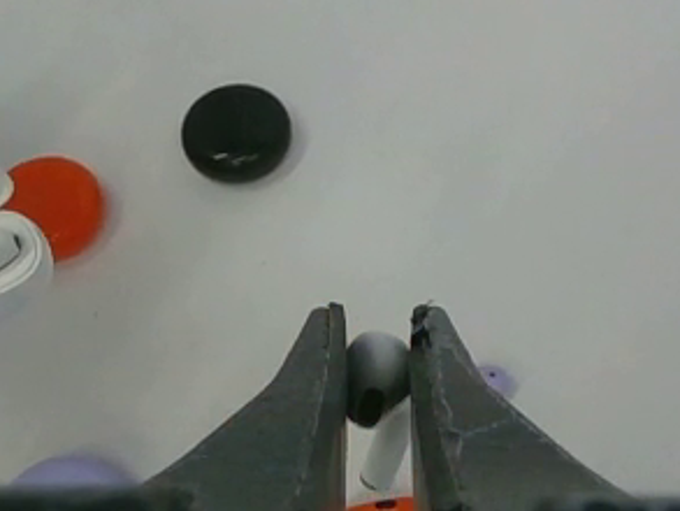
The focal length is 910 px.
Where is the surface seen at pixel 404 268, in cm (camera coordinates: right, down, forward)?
(2.8, 0.5, 38.4)

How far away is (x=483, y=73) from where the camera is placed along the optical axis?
1.415 ft

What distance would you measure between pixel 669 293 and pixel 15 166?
0.28 meters

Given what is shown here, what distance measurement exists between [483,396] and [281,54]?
36.2cm

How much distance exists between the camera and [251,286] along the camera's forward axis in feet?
1.26

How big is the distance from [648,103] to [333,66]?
0.15m

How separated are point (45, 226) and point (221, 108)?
0.09 meters

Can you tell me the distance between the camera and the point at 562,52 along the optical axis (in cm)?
43.5

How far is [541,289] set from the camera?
375mm

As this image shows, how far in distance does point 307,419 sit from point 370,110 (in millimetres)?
339

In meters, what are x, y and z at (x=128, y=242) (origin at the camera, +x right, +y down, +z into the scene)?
(-0.090, -0.006, 0.397)

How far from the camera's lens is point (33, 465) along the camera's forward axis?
351 mm

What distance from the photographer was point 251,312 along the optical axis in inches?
14.89

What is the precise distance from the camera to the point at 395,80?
43.2 centimetres

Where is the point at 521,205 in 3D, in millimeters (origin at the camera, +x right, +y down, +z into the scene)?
(80, -22, 395)

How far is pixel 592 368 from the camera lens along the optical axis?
14.10 inches

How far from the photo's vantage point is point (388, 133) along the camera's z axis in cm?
41.7

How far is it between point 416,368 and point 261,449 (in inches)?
1.43
